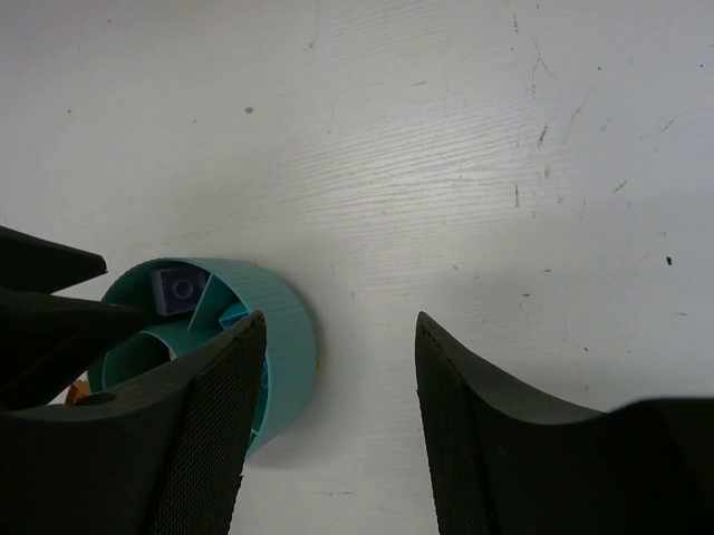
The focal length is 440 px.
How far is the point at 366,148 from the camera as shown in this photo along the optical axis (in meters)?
0.34

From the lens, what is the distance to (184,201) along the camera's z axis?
1.286 feet

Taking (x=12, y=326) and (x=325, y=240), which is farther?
(x=325, y=240)

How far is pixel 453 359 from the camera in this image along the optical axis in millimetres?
102

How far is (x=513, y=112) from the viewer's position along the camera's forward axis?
304 millimetres

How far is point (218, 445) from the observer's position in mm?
101

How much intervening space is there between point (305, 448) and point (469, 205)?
0.23 metres

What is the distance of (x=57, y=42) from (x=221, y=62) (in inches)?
7.88

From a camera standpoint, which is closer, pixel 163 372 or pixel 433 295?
pixel 163 372

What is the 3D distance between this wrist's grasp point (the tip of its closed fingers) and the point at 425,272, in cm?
18.6

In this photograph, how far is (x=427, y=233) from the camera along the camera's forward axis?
0.33 meters

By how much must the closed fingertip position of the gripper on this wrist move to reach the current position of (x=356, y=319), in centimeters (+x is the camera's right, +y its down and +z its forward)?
(0.6, 1.9, 19.4)

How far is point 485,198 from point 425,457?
197mm

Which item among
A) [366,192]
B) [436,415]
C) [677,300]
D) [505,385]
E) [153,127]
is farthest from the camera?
[153,127]

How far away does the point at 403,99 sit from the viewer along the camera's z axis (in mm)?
328

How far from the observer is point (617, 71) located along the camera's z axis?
11.17 inches

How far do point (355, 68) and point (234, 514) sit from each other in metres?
0.39

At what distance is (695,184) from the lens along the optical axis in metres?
0.27

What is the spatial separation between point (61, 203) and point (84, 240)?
4.8 cm

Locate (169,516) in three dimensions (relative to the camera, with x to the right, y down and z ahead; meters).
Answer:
(-0.034, 0.043, 0.077)

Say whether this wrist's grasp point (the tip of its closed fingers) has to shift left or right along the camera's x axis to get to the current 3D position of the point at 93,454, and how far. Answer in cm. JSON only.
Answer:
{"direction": "left", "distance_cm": 2.7}

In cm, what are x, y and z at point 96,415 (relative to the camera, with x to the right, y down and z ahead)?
(-3.8, 2.1, 6.3)

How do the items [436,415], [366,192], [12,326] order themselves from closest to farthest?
[436,415] < [12,326] < [366,192]

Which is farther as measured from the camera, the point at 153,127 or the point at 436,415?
the point at 153,127

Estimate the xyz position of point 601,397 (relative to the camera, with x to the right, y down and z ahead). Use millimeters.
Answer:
(164, 83, 290)

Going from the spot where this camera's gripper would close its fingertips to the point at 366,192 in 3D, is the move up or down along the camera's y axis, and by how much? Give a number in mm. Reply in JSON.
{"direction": "up", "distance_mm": 80}

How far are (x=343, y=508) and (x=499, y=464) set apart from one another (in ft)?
1.09
